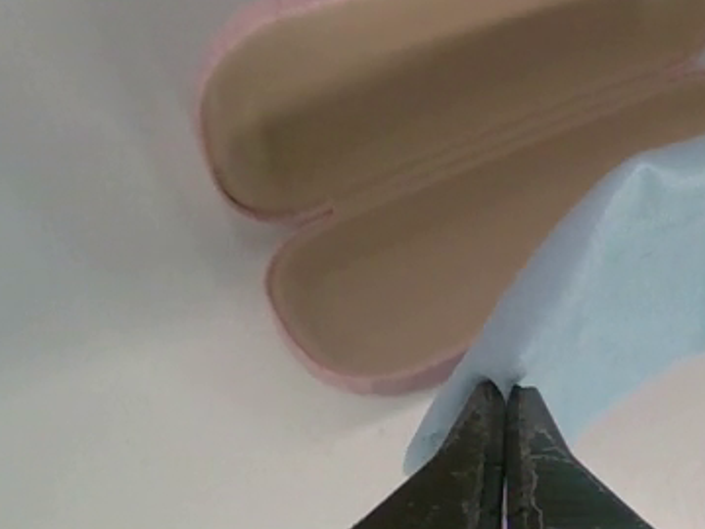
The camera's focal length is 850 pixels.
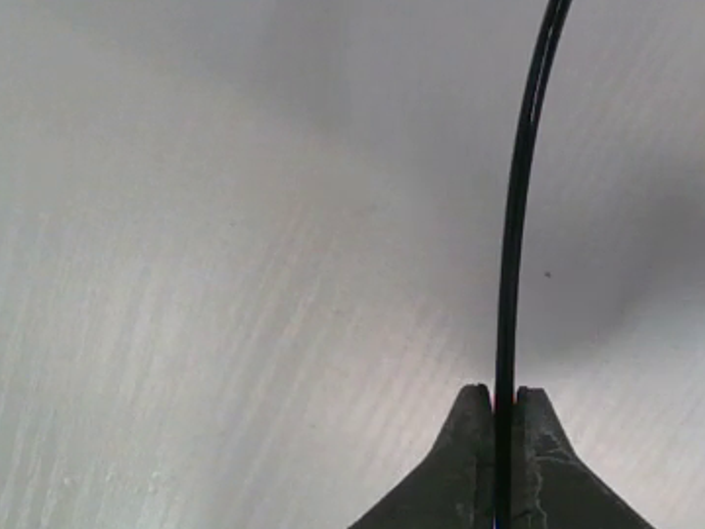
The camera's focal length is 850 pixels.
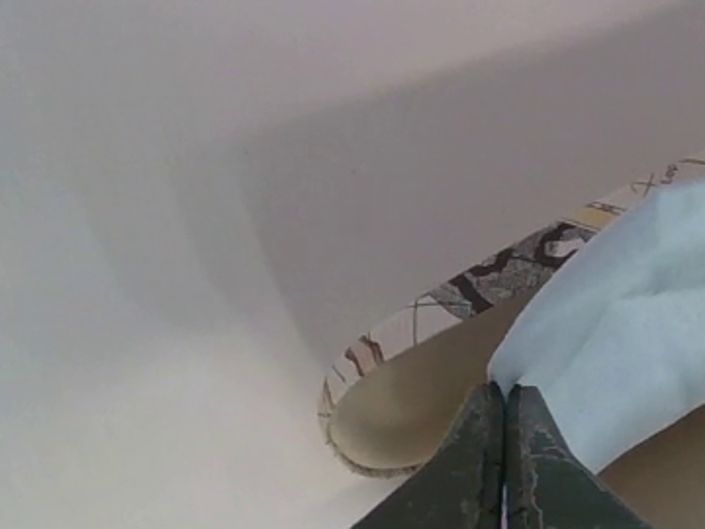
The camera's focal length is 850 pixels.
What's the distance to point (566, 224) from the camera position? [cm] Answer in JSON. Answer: {"result_cm": 17.1}
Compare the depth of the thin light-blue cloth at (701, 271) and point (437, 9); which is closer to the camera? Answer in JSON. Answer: {"result": "thin light-blue cloth at (701, 271)"}
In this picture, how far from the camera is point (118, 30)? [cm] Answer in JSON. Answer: {"result_cm": 22.4}
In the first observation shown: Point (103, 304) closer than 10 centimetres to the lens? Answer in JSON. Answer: {"result": false}
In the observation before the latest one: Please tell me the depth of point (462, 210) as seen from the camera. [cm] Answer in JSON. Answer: {"result_cm": 16.8}
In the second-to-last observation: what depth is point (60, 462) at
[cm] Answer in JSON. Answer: {"result_cm": 19.5}
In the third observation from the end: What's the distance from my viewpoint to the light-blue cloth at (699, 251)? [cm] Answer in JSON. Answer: {"result_cm": 17.7}
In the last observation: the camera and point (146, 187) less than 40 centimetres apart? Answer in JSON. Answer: {"result": true}
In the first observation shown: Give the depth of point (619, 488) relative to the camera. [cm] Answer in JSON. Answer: {"result_cm": 24.4}
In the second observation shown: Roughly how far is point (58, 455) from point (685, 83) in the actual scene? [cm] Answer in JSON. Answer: {"result_cm": 15.2}
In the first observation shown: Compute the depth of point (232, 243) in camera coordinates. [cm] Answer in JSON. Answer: {"result_cm": 22.4}
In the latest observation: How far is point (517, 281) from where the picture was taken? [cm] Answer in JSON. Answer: {"result_cm": 16.8}
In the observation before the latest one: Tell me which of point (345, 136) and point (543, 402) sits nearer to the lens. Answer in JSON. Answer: {"result": "point (543, 402)"}
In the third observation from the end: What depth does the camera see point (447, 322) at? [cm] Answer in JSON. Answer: {"result_cm": 20.1}
